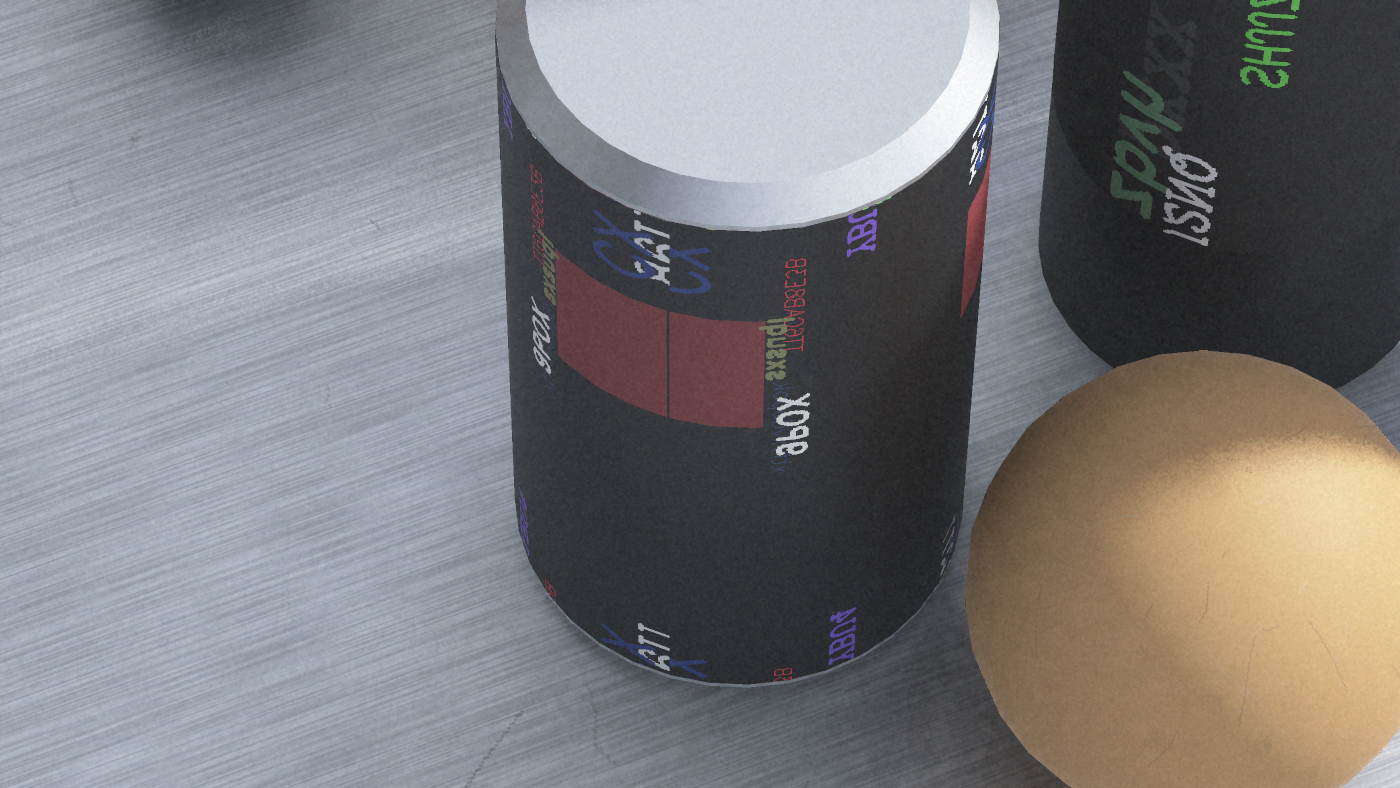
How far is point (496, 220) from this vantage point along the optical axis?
863 mm

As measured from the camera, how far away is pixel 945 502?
80.3 centimetres

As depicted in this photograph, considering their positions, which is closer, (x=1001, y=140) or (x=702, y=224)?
(x=702, y=224)

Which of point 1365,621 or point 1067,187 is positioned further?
point 1067,187

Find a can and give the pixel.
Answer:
[742, 316]

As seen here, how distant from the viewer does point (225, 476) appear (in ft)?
2.744

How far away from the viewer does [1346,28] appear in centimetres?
76.8

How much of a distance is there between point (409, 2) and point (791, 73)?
0.172 m

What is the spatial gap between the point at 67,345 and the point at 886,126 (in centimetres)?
17.7

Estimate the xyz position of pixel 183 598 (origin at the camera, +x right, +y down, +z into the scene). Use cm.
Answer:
(-7.6, 3.0, 82.4)

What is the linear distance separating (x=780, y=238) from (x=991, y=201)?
150 millimetres

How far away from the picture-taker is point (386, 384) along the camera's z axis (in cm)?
84.6

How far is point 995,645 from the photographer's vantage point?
774 millimetres

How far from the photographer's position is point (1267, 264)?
813 millimetres

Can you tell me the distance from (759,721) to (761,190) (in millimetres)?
122

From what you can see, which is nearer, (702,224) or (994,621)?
(702,224)

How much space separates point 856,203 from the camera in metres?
0.719

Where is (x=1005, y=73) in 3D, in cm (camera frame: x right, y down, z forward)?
(4.8, -5.0, 87.9)
